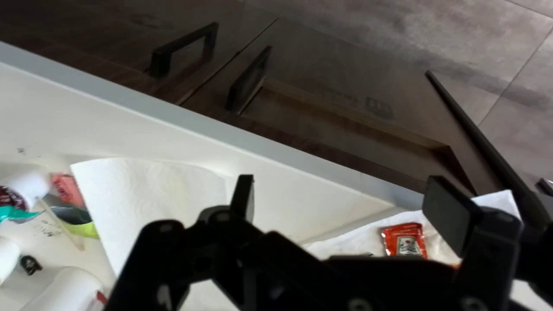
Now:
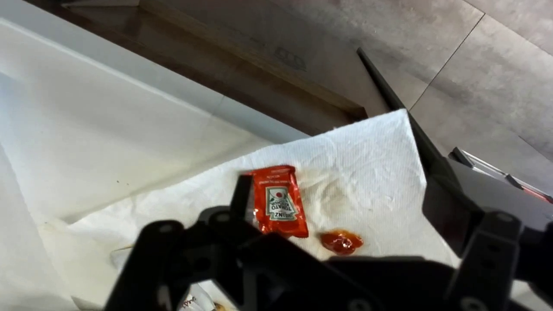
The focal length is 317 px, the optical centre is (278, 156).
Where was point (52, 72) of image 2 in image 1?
[260, 173]
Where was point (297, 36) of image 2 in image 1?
[374, 76]
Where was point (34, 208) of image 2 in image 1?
hidden
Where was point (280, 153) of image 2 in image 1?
[411, 215]
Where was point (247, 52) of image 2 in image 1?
[346, 111]
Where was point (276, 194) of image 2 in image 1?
[405, 241]
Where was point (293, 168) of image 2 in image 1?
[420, 224]
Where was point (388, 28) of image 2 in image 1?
[455, 47]
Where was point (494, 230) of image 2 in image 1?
on the gripper
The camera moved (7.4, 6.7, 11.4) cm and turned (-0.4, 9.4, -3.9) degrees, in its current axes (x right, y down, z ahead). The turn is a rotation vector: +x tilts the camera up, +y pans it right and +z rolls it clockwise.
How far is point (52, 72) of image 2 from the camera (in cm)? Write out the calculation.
Match in image 1: (260, 173)
Lens distortion: small
Corrected for the turn = (260, 173) rotated by (0.4, -9.4, 3.9) degrees = (206, 168)
Disparity in x = 206 - 52 = 154 px
Pixels from centre = 206 - 278 = -72 px
Depth = (focal length · move right - pixels from centre · move ahead) / disparity = (317 · 7.4 - (-72) · 11.4) / 154 = (2345.8 - (-820.8)) / 154 = 3166.6 / 154 = 20.6 cm
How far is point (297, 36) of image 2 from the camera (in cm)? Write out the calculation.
Match in image 1: (374, 76)
Lens distortion: small
Corrected for the turn = (374, 76) rotated by (0.4, -9.4, 3.9) degrees = (325, 81)
Disparity in y = 81 - 36 = 45 px
Pixels from centre = 81 - 156 = -75 px
Depth = (focal length · move down - pixels from centre · move ahead) / disparity = (317 · 6.7 - (-75) · 11.4) / 45 = (2123.9 - (-855)) / 45 = 2978.9 / 45 = 66.2 cm
